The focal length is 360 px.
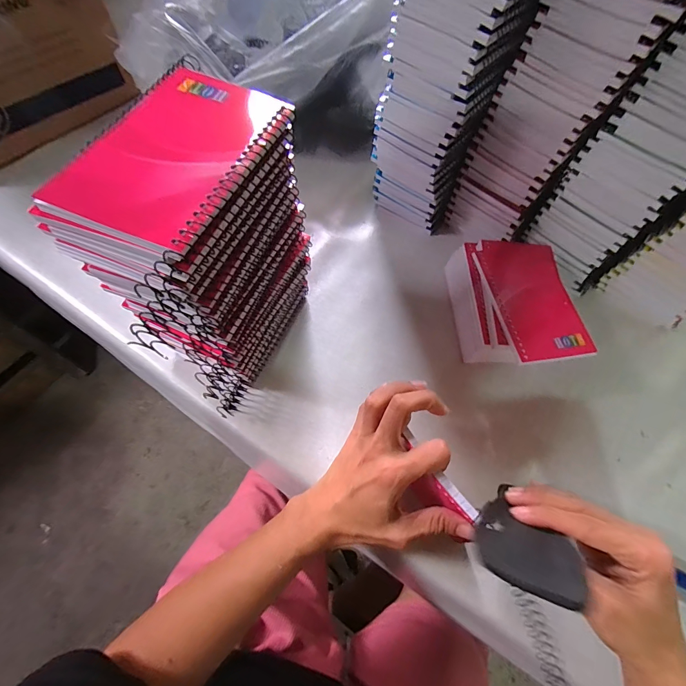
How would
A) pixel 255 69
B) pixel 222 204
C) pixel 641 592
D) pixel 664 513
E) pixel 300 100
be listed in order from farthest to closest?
pixel 300 100
pixel 255 69
pixel 664 513
pixel 641 592
pixel 222 204

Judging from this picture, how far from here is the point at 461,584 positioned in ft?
1.00

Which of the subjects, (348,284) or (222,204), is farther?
(348,284)

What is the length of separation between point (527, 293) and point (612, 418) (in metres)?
0.16

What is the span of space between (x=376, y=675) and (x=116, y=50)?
0.81 meters

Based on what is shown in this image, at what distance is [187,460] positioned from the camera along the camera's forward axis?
1.07 m

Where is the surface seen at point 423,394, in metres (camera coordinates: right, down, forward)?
(0.060, 0.038, 0.269)

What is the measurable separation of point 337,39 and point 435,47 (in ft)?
0.58

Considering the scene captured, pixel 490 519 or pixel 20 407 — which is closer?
pixel 490 519

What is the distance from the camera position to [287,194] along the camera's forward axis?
0.27 meters

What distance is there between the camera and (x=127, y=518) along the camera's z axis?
100.4cm

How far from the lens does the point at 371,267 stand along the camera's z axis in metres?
0.45

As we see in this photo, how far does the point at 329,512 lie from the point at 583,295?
0.40 meters

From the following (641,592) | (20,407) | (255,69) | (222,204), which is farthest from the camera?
(20,407)

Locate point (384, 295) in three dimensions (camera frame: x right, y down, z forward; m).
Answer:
(0.049, -0.056, 0.430)

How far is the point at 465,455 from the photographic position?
1.143ft

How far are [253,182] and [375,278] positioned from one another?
246 mm

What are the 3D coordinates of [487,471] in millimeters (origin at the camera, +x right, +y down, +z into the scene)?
(137, 122, 343)

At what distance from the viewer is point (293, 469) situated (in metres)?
0.33

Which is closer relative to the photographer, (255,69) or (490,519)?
(490,519)

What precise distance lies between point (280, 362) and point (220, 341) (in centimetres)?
13.3

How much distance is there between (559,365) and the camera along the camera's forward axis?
392mm

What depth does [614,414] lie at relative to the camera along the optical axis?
0.38 m
